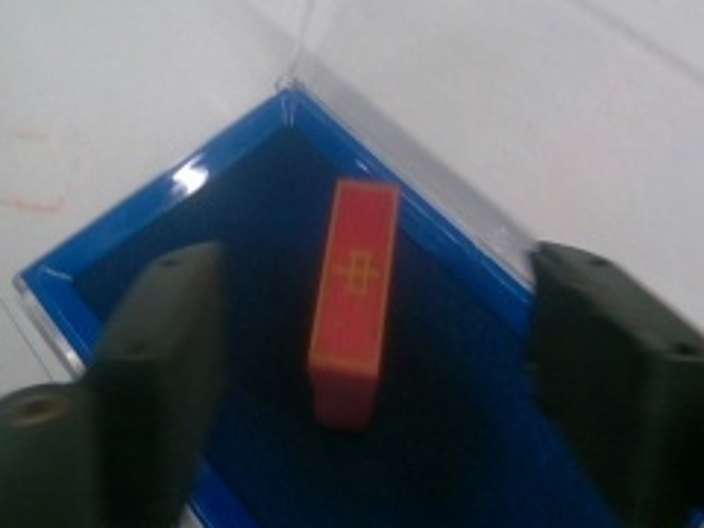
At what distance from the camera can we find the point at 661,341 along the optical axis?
2.81 inches

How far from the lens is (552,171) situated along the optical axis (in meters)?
0.175

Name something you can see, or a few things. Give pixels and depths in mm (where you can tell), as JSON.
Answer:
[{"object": "blue tray", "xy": [136, 236], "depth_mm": 147}, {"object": "clear lid", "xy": [462, 66]}, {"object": "red block", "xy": [353, 297]}]

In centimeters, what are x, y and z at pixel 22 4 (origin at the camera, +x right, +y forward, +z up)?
(-10.8, 20.0, 8.5)

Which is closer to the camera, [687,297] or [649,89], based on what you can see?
[687,297]

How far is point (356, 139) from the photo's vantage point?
0.157 m

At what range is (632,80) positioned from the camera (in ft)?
0.622

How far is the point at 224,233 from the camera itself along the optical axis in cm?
14.8

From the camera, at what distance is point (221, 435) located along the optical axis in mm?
128

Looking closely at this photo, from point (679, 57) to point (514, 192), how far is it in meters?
0.072

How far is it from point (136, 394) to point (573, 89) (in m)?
0.162

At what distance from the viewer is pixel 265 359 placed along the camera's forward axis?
13.5cm

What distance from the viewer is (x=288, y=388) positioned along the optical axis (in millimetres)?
132

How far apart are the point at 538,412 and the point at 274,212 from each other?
73 millimetres

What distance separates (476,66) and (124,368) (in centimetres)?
15.5

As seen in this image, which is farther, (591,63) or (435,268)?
(591,63)

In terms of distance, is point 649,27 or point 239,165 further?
point 649,27

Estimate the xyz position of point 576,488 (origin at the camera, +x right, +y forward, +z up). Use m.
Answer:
(0.043, 0.125, -0.043)
